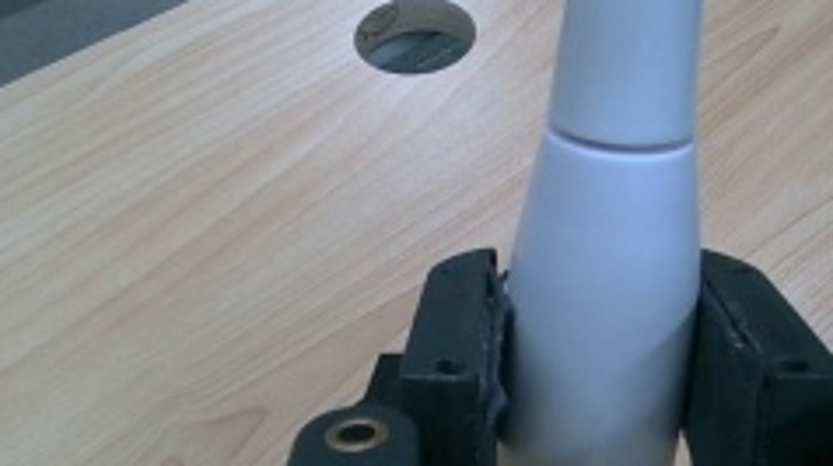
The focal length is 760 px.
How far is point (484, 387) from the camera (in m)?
0.08
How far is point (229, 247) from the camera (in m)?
0.25
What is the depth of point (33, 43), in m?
1.23
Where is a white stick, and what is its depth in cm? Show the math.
Pixel: (607, 261)
Edge pixels: (514, 264), (699, 275)
Apparent span = sqrt((699 - 514)^2 + (275 - 264)^2) = 185 px
Physical span ≈ 2.2 cm
Depth = focal length * physical span / apparent span = 760 * 2.2 / 185 = 9.0 cm
